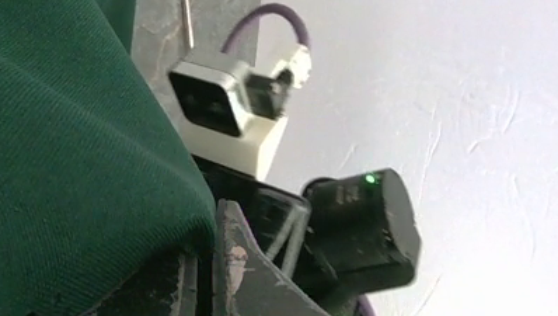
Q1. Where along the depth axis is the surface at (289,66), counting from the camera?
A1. 32.6 cm

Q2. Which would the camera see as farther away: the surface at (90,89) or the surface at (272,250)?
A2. The surface at (272,250)

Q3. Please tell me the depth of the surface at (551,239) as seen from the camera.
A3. 78.9 cm

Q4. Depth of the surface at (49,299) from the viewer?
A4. 10.2 cm

